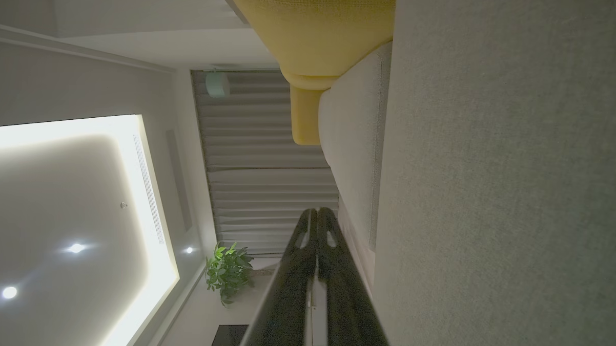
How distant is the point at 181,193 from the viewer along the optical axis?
371.6 centimetres

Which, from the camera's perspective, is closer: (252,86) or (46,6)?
(46,6)

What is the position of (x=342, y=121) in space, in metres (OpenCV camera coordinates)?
(0.123, -0.187, 0.930)

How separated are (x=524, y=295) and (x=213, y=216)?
4.417 meters

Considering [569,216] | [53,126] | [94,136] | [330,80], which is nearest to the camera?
[569,216]

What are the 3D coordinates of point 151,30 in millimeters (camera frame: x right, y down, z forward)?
(-1022, -927, 1724)

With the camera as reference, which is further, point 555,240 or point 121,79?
point 121,79

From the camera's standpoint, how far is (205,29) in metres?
1.737

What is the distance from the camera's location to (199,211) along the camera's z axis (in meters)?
4.034

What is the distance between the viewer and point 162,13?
1703 millimetres

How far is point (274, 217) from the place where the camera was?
4.177 meters

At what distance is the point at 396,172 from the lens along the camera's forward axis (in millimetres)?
330

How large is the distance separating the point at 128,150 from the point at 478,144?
10.367 feet

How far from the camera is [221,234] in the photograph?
13.952ft

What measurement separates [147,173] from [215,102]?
57.63 inches

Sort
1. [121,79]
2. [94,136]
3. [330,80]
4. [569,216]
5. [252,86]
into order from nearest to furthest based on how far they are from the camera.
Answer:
[569,216]
[330,80]
[94,136]
[121,79]
[252,86]

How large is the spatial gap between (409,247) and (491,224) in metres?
0.131

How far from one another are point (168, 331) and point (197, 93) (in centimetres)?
314.7

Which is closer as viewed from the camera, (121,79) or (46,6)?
(46,6)

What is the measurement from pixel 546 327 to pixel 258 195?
161.17 inches

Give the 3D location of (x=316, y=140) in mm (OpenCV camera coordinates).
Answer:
(105, -375, 2986)

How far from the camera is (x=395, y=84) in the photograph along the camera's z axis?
358mm

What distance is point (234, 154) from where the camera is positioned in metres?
3.951
